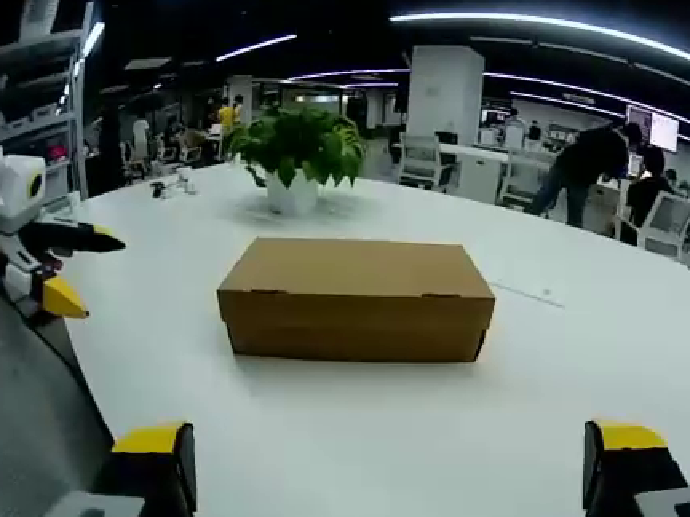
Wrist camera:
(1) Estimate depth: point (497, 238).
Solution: Depth: 771 millimetres.
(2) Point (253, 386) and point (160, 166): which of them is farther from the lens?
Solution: That's point (160, 166).
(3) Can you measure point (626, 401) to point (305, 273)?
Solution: Straight line: 418 millimetres.
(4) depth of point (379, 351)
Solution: 366 millimetres or so.
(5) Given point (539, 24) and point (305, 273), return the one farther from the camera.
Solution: I'd go with point (539, 24).
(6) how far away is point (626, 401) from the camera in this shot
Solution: It's roughly 268 millimetres from the lens.
